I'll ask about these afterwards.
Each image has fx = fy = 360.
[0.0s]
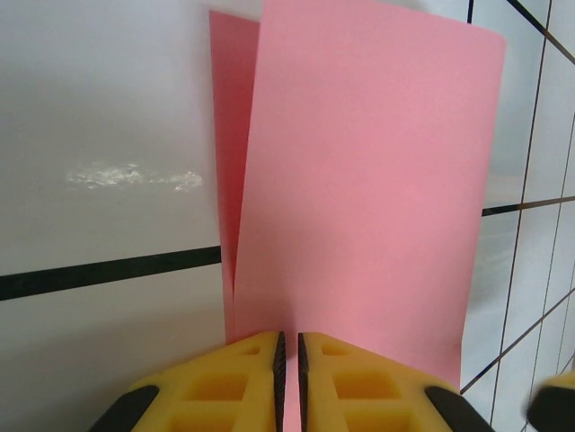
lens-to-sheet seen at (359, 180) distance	10.0 cm
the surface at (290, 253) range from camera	9.1 cm
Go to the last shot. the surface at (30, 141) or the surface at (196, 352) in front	the surface at (30, 141)
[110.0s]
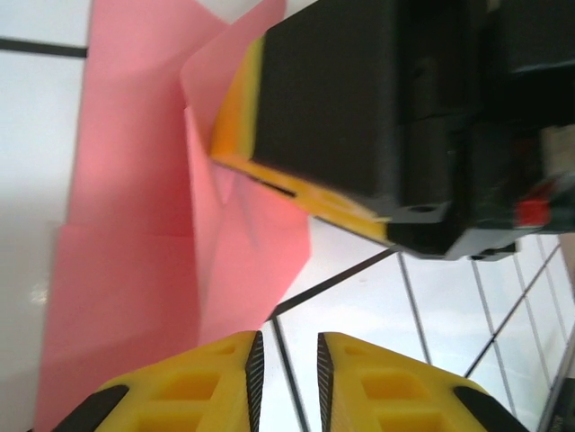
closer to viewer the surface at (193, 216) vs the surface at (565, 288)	the surface at (193, 216)
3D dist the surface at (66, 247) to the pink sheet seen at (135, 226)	1.9 cm
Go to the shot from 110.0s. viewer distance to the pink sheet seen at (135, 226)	11.0 cm
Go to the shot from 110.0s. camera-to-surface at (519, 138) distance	7.4 cm
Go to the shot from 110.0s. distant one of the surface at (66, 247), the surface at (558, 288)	the surface at (558, 288)
